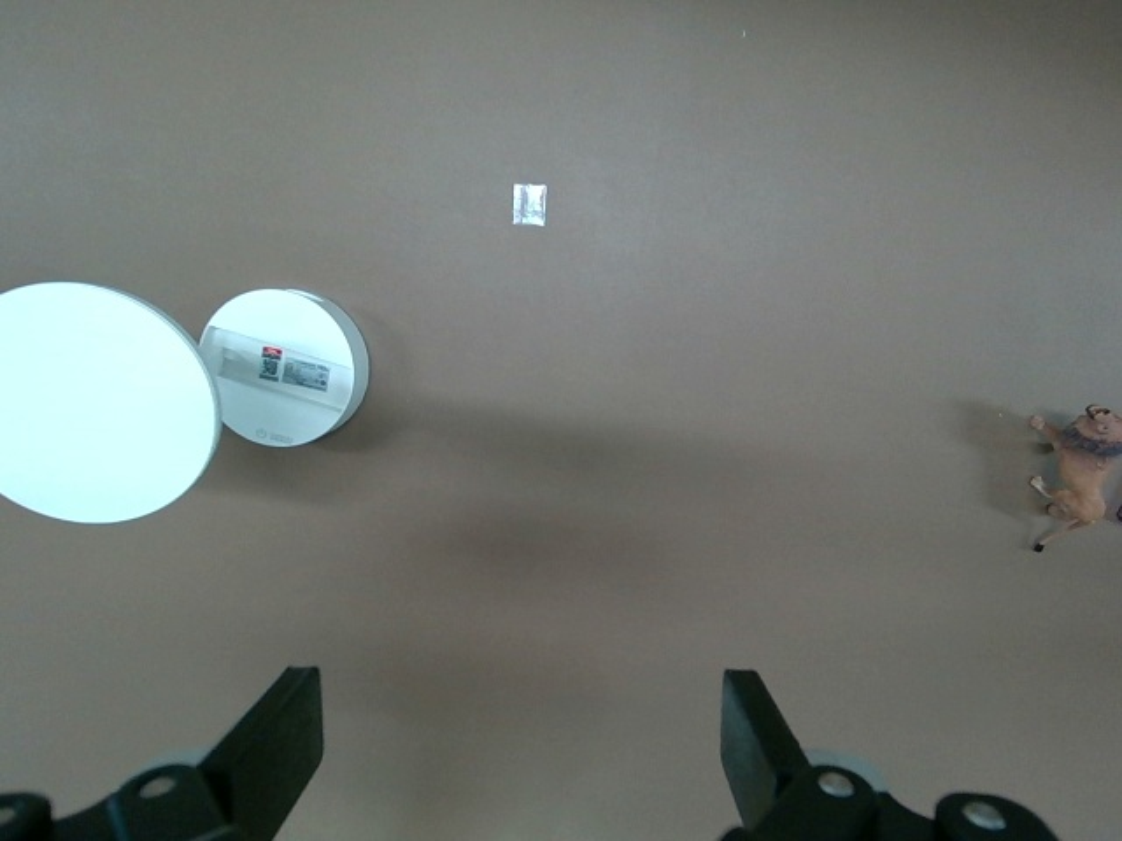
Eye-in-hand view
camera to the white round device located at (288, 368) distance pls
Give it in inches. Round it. Roughly 20 in
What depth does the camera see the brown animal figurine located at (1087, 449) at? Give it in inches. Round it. Roughly 19 in
